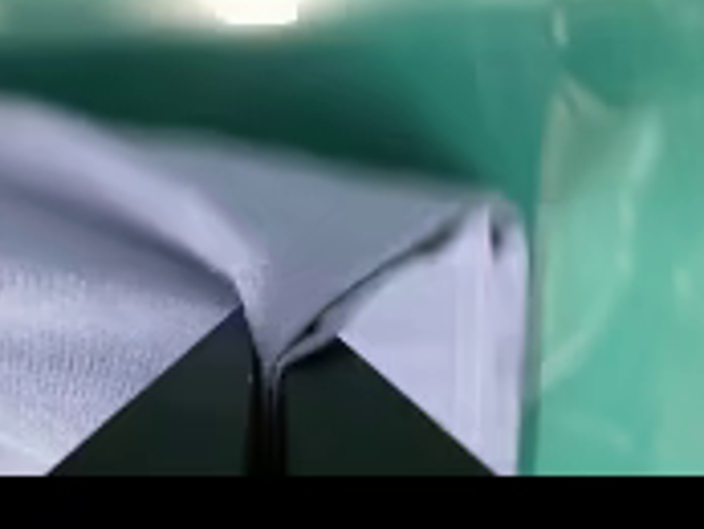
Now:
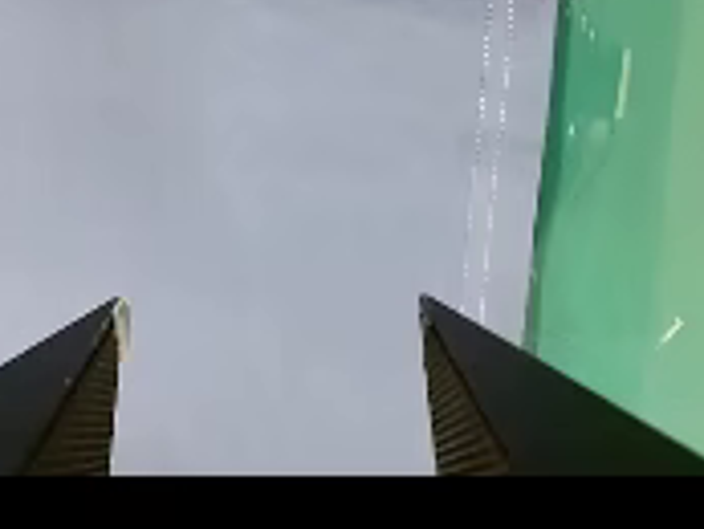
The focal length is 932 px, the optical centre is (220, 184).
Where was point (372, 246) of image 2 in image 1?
out of view
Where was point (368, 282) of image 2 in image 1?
out of view
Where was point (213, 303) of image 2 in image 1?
out of view
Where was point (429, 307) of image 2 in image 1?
on the gripper
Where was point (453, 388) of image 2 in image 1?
on the gripper
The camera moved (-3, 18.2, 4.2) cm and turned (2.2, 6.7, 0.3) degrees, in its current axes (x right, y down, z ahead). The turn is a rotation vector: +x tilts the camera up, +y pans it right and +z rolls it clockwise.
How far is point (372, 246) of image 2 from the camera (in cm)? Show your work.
Match in image 1: out of view, so can't triangulate
Depth by eye ≈ 32.9 cm
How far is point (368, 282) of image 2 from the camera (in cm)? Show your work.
Match in image 1: out of view, so can't triangulate
Depth by eye ≈ 33.3 cm
